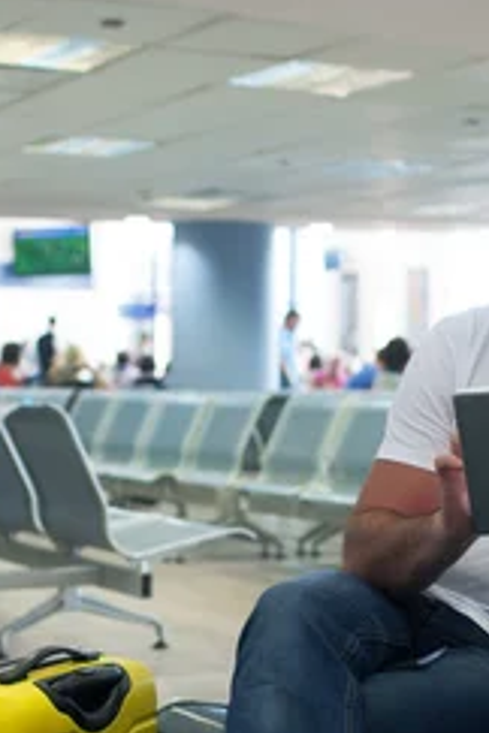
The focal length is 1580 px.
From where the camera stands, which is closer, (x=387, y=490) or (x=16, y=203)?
(x=387, y=490)

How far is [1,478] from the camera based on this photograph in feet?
18.3

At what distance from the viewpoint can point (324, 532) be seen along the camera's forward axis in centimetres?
794

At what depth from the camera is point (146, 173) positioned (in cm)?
1480

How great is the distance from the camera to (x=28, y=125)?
39.7 feet

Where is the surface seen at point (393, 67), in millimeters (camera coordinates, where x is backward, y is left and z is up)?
(-9840, -898, 1778)

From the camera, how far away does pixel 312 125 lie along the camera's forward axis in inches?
474

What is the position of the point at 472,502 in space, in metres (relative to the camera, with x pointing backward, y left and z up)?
(-1.89, -0.27, -0.16)

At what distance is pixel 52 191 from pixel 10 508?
10.9m

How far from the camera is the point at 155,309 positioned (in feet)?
97.0

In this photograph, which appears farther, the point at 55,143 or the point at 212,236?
the point at 212,236

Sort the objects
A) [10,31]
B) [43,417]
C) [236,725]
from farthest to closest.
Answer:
[10,31] → [43,417] → [236,725]

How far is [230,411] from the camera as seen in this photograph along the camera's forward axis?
8.72m

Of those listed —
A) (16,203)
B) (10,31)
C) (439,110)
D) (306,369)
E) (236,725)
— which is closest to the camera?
(236,725)

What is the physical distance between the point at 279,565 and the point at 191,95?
4186 mm

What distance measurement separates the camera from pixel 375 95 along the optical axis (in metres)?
10.8

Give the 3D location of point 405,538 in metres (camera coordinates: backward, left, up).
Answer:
(-2.00, -0.21, -0.22)

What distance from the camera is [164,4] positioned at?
8.19 meters

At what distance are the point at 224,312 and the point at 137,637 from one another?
495 inches

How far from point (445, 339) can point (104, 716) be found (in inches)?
27.4

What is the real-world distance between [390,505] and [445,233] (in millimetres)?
19322

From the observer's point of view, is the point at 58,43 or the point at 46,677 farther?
the point at 58,43

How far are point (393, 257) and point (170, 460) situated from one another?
2237 cm
